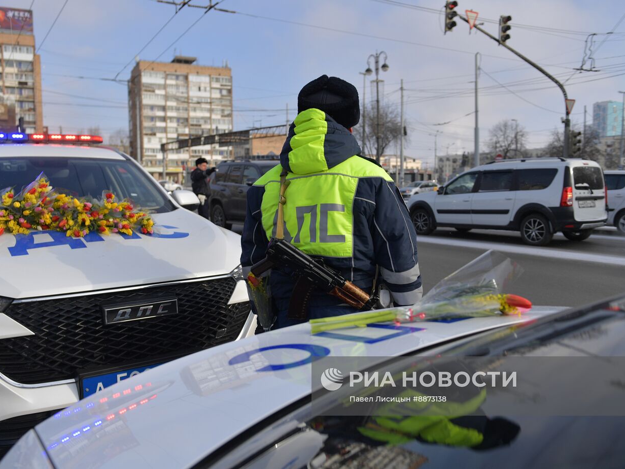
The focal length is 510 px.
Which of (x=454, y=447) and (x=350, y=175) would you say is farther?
(x=350, y=175)

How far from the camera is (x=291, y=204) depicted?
2271 mm

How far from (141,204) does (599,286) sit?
608 cm

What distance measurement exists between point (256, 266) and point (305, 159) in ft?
1.73

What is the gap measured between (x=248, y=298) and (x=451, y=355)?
1.76m

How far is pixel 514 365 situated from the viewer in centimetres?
125

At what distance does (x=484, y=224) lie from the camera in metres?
12.4

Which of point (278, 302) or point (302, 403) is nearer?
point (302, 403)

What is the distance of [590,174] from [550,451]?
12.2m

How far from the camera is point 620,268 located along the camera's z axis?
817cm

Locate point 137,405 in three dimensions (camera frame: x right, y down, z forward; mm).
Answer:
(-499, 487, 1457)

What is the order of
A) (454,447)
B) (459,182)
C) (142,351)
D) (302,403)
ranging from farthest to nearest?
(459,182)
(142,351)
(302,403)
(454,447)

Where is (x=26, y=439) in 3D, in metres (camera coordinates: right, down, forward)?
(-0.84, 0.60, 1.50)

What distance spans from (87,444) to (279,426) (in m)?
0.54

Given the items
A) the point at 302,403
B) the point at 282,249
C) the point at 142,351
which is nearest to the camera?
the point at 302,403

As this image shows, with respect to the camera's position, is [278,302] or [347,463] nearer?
[347,463]

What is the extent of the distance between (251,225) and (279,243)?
1.29ft

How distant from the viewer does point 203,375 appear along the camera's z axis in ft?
5.13

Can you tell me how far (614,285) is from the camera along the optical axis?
23.0 feet

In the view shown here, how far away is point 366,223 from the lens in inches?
86.6

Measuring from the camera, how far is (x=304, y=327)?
1944 millimetres

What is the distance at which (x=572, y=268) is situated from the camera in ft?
27.3

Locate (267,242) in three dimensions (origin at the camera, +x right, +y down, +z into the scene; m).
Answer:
(-0.22, 0.04, 2.49)
